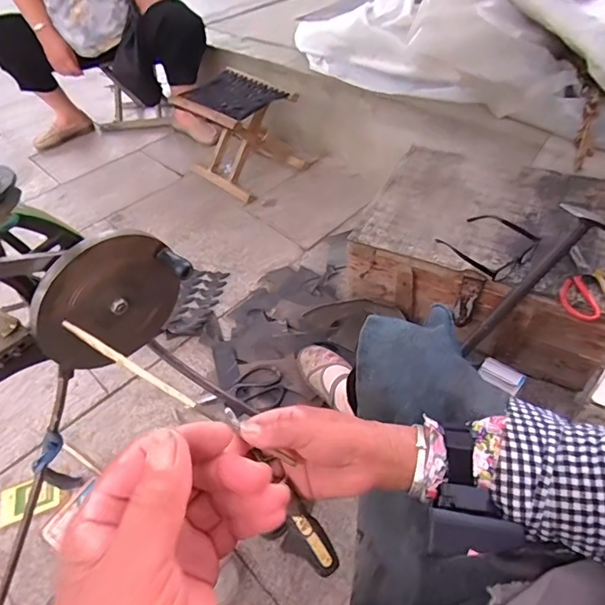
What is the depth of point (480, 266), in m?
0.849
